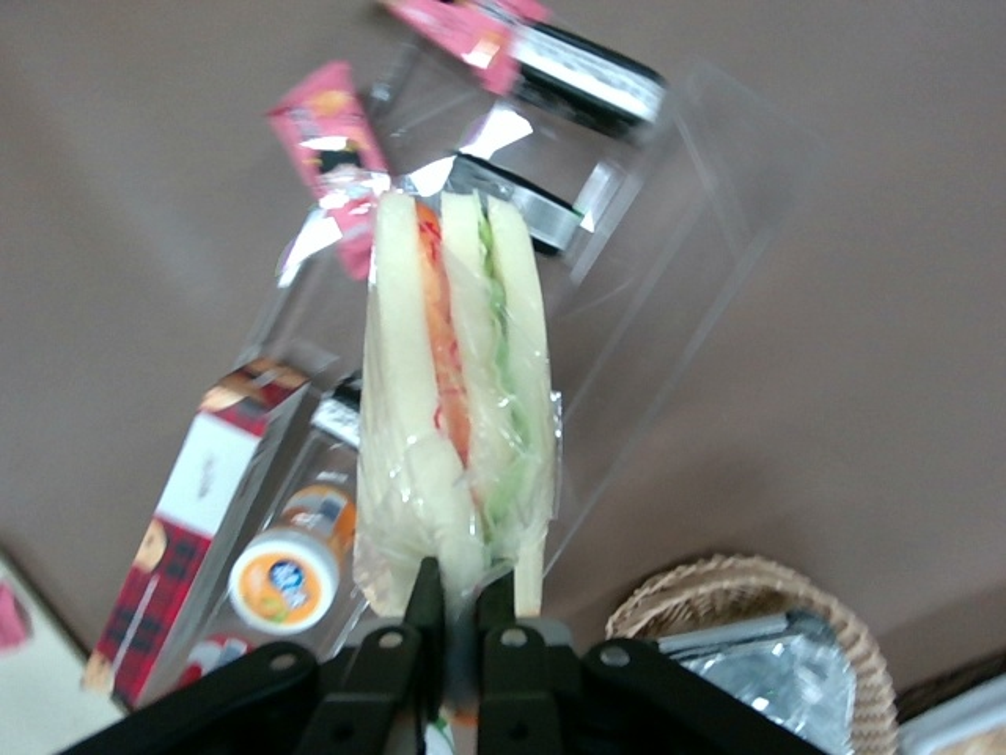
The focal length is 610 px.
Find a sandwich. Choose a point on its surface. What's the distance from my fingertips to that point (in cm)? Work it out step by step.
Where the fingertips would meet: at (471, 586), depth ≈ 15.5 cm
Sandwich: at (456, 412), depth ≈ 16.2 cm
Forward = object depth - fingertip depth = 16.2 - 15.5 = 0.7 cm
Right of the fingertips ≈ -0.4 cm
Down from the fingertips ≈ -4.4 cm
Total distance = √(forward² + right² + down²) = √(0.7² + (-0.4)² + (-4.4)²) = 4.5 cm
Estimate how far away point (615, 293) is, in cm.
45.9
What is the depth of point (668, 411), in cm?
47.8
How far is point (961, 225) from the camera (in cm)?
44.6
